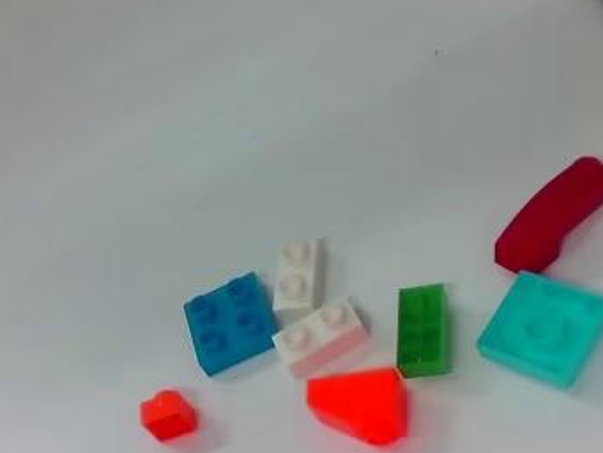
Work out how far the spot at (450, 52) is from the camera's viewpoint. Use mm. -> It's 452 mm away.
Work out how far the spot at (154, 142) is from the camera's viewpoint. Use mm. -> It's 490 mm away.
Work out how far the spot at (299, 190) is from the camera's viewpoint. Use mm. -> It's 439 mm away.
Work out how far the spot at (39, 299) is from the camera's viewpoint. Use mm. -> It's 460 mm away.
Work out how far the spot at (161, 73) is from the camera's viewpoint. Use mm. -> It's 516 mm away.
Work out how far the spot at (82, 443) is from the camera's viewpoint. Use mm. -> It's 406 mm away.
